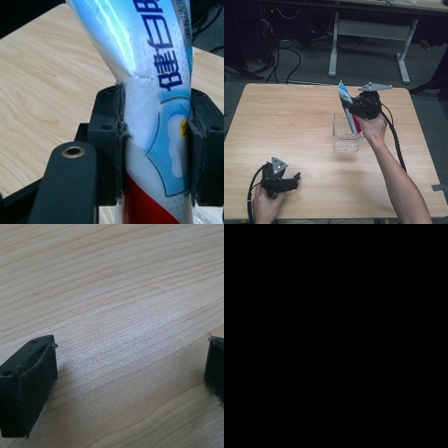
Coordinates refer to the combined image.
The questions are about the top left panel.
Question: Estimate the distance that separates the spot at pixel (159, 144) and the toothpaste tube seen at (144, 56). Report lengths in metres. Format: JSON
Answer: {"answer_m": 0.028}

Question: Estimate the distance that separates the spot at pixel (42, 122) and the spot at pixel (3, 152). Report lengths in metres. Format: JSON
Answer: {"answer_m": 0.060}

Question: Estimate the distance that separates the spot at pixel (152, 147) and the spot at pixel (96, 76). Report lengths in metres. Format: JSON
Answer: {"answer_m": 0.340}

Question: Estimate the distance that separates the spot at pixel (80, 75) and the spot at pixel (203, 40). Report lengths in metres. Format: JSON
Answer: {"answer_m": 1.209}

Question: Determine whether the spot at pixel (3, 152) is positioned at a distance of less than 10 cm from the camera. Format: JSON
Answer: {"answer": false}

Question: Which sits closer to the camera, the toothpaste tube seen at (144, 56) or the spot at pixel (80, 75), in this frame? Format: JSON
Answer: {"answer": "toothpaste tube seen at (144, 56)"}

